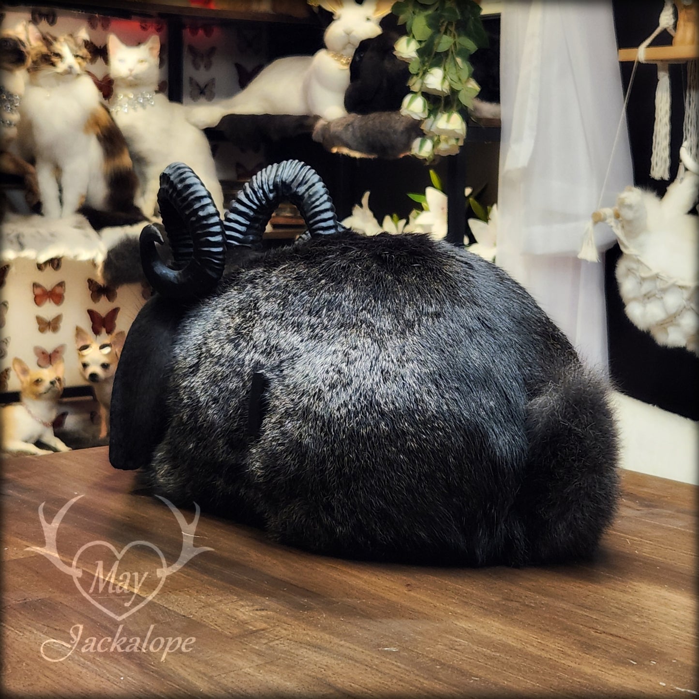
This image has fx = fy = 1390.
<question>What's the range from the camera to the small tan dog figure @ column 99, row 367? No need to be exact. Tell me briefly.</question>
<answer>Maybe 2.9 m.</answer>
